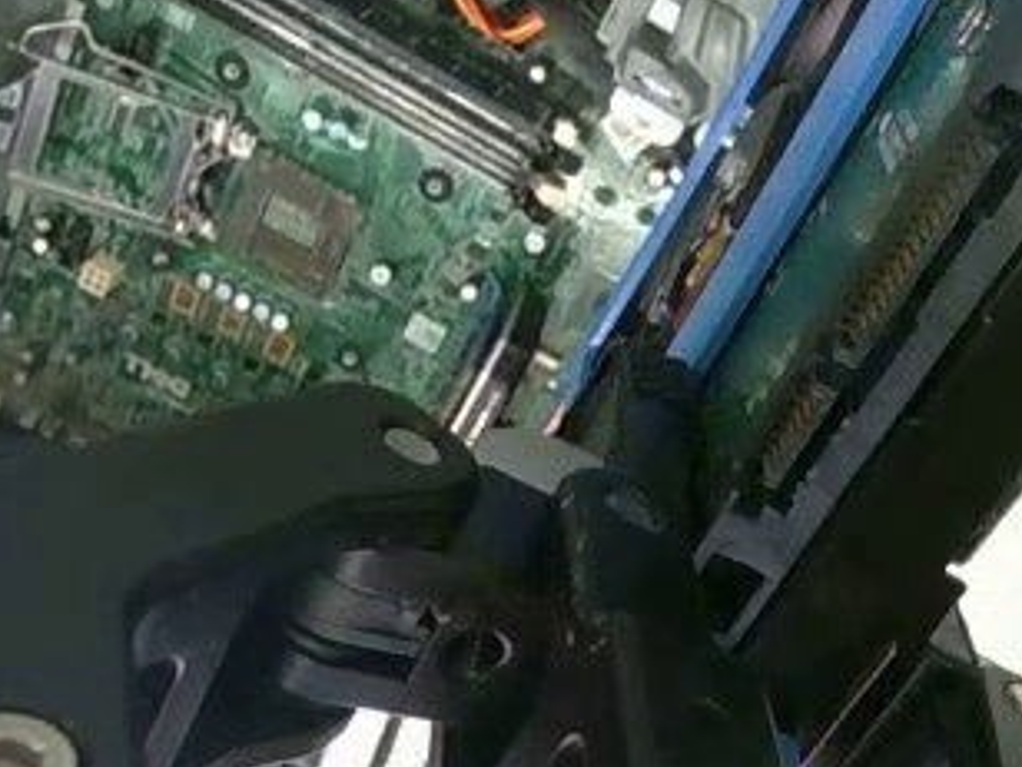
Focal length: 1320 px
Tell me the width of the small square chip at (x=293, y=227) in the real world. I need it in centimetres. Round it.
The small square chip at (x=293, y=227): about 4 centimetres.
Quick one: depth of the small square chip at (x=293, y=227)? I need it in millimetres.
About 459 millimetres.
